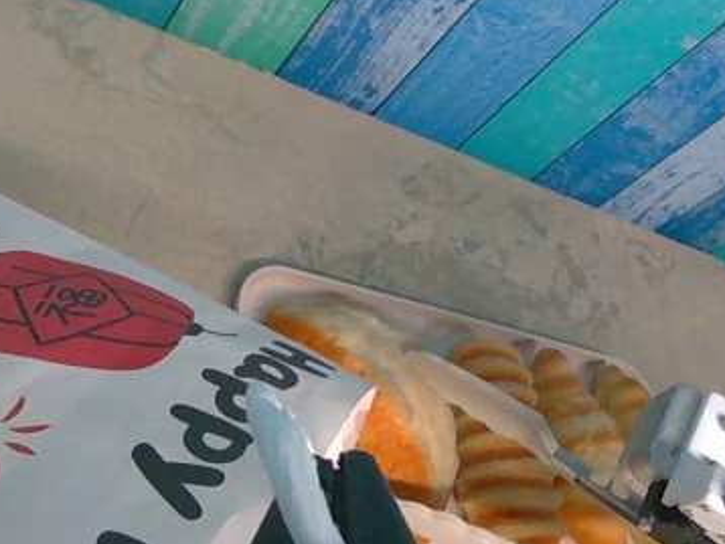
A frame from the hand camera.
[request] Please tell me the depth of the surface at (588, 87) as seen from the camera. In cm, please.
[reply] 67.2 centimeters
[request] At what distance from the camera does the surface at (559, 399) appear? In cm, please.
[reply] 55.3 centimeters
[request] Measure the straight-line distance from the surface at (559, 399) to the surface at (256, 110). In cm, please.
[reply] 29.4 centimeters
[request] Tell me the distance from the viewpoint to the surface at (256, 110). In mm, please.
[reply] 563 millimeters
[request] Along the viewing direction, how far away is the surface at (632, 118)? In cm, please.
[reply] 71.1 centimeters
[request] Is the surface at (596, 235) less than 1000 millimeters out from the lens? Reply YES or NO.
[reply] YES
